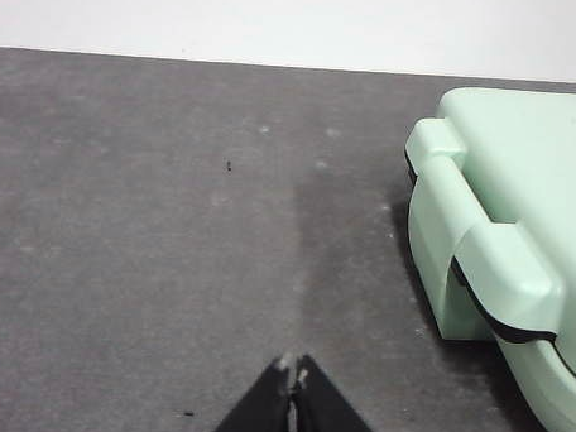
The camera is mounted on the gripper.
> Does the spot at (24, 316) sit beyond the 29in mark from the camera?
No.
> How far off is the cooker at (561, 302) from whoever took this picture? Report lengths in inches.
8.6
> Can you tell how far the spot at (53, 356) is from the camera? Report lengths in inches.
10.8
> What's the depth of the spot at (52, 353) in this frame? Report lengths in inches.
10.9
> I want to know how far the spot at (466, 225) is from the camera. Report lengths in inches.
10.4
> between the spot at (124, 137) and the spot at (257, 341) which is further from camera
spot at (124, 137)
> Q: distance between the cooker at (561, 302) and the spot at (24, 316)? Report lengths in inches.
10.0
